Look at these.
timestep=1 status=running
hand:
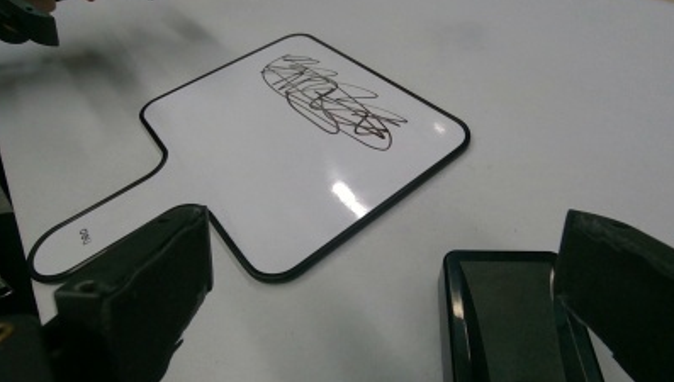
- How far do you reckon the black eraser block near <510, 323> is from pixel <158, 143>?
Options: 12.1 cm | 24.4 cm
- 24.4 cm
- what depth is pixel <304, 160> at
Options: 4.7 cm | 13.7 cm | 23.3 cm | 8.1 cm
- 23.3 cm
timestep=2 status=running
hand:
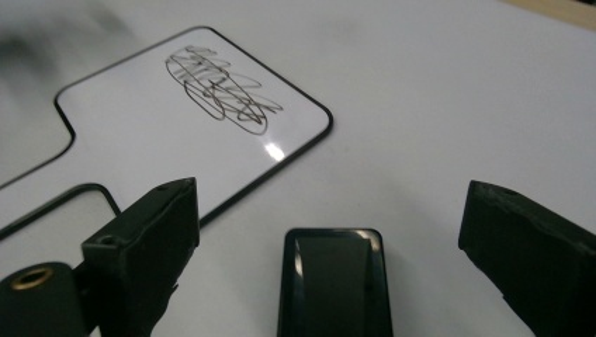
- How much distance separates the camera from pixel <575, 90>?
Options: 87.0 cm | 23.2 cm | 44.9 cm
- 23.2 cm
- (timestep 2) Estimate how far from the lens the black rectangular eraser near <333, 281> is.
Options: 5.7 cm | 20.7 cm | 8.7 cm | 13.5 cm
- 13.5 cm
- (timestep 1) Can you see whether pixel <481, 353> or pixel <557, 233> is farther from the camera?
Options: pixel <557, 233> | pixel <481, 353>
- pixel <557, 233>
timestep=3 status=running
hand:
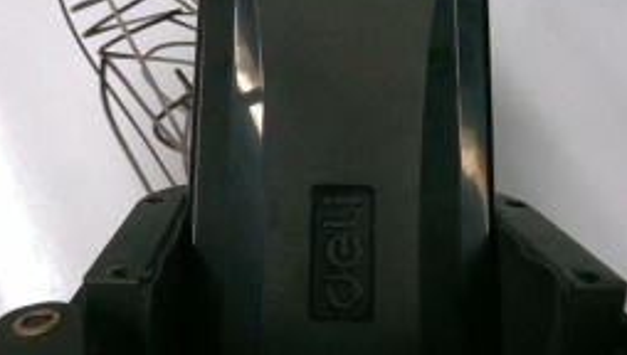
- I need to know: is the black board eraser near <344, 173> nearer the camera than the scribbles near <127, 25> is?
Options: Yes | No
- Yes
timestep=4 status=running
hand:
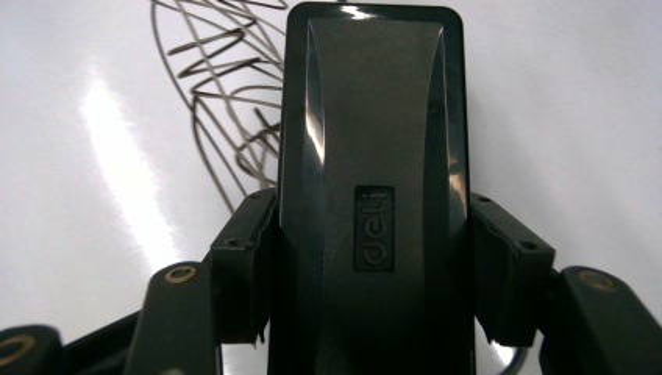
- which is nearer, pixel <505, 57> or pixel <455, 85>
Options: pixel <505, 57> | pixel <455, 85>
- pixel <455, 85>
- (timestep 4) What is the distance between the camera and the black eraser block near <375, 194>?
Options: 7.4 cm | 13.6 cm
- 7.4 cm
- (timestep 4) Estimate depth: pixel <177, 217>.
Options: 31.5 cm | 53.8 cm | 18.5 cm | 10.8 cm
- 10.8 cm
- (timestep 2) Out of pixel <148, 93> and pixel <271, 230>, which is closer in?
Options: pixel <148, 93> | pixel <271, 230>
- pixel <271, 230>
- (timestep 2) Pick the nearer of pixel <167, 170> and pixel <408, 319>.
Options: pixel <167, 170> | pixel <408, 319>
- pixel <408, 319>
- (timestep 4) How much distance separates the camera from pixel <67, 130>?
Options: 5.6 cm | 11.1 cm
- 11.1 cm
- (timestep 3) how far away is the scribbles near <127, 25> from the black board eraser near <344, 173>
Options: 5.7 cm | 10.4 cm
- 10.4 cm
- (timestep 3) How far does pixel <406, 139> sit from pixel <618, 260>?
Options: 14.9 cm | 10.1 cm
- 10.1 cm
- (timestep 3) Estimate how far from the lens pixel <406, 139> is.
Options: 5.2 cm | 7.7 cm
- 7.7 cm
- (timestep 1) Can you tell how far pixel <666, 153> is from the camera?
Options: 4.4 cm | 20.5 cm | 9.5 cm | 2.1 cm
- 20.5 cm
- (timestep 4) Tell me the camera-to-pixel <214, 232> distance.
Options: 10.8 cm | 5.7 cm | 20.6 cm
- 10.8 cm
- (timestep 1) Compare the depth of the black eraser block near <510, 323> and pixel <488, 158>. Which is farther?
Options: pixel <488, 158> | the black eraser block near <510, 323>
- pixel <488, 158>
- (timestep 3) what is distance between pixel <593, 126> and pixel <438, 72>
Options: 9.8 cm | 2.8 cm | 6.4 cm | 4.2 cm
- 9.8 cm
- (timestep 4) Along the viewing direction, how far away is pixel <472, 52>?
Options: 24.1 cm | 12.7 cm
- 12.7 cm
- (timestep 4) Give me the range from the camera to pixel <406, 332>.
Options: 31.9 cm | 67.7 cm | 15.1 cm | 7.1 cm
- 7.1 cm
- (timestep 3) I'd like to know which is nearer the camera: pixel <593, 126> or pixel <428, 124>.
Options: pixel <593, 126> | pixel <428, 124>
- pixel <428, 124>
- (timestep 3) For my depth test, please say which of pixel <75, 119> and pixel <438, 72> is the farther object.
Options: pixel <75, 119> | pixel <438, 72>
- pixel <75, 119>
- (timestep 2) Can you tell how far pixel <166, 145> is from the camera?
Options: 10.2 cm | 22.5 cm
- 22.5 cm
